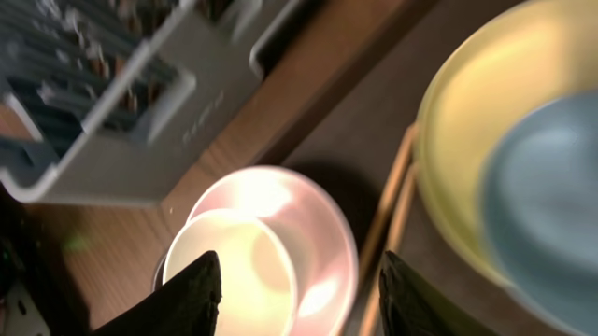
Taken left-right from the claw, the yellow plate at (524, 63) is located 14.3 cm to the right.
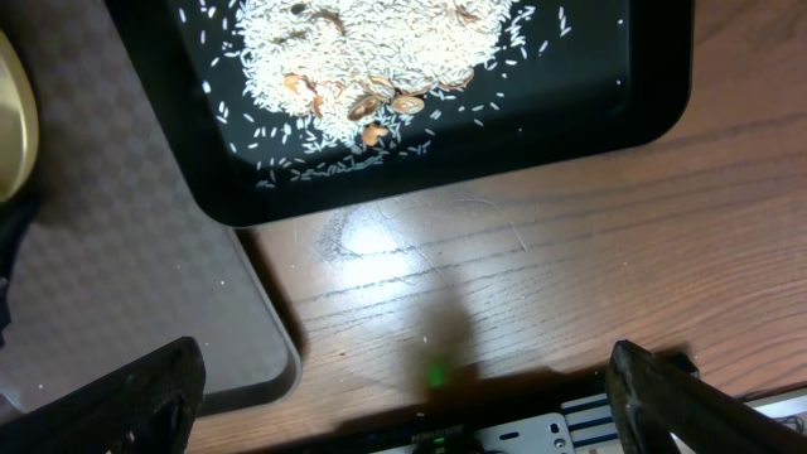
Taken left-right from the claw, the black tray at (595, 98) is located 11.5 cm to the right.
